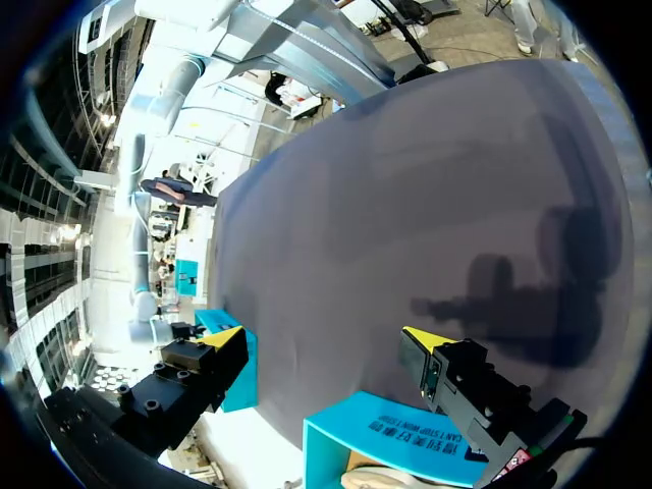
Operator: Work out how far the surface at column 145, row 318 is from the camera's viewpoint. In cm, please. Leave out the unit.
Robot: 52.7
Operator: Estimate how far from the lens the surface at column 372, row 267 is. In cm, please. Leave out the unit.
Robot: 37.6
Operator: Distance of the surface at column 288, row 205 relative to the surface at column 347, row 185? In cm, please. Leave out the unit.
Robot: 21.1
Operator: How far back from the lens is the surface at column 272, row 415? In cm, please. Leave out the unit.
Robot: 54.3
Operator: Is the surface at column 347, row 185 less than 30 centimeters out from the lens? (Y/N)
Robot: N
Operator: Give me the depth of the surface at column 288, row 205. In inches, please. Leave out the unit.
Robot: 23.2
